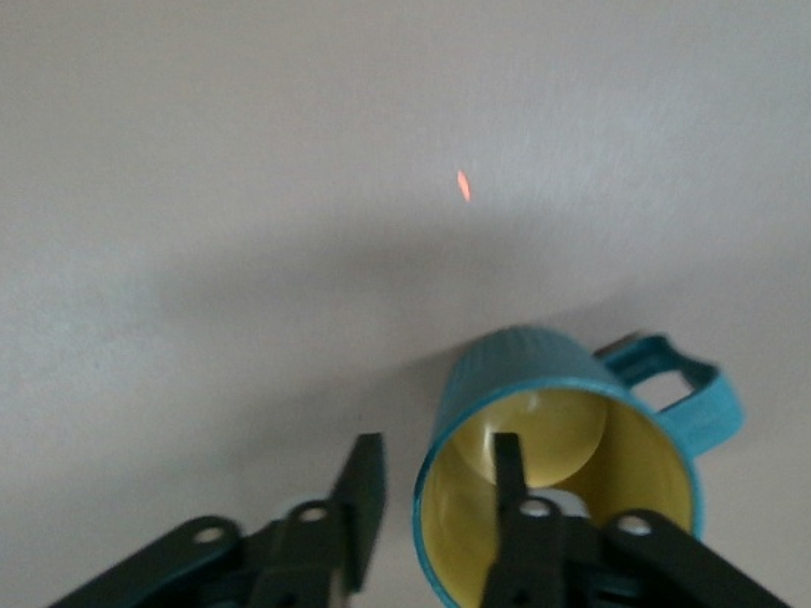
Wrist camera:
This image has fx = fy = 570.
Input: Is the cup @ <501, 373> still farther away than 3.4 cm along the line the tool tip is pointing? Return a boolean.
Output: False
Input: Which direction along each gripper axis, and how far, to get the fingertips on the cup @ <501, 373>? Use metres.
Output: 0.02 m right, then 0.02 m up, then 0.02 m forward
